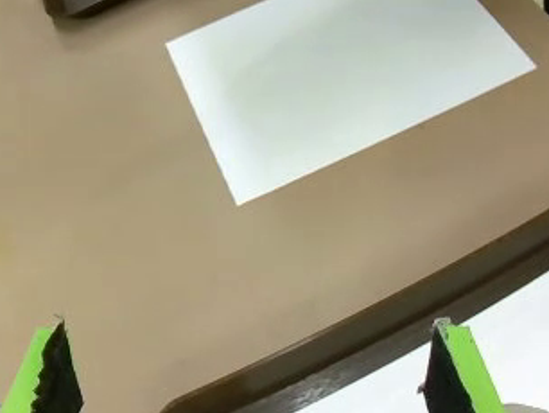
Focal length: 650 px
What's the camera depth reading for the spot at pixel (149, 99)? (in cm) Roughly 60.5 cm
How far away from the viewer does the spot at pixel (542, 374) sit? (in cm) Roughly 42.3 cm
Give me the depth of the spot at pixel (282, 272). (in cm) Roughly 50.0 cm
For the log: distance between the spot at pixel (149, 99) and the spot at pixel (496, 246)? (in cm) Roughly 34.5 cm
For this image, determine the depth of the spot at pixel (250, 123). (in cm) Roughly 57.1 cm
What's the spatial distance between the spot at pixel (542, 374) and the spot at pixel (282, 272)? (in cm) Roughly 21.0 cm
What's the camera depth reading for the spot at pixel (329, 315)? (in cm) Roughly 47.7 cm
